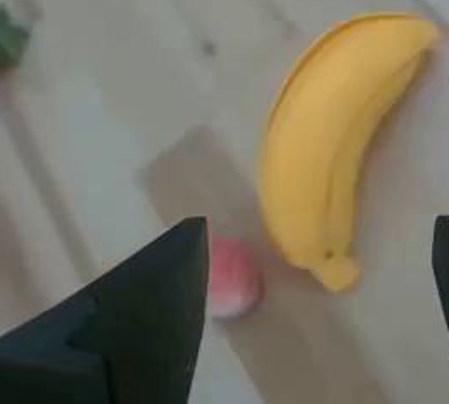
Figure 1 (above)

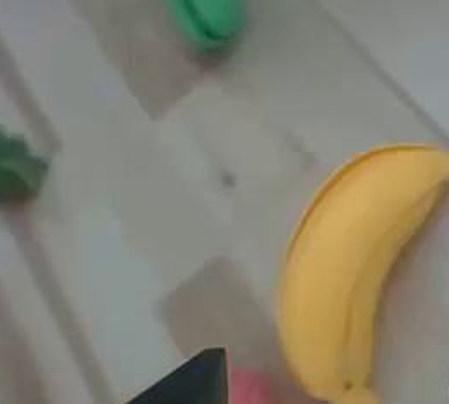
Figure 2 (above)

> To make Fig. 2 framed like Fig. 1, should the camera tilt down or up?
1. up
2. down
2
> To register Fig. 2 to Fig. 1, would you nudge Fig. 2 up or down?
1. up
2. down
1
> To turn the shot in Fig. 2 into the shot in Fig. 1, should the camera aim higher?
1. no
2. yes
1
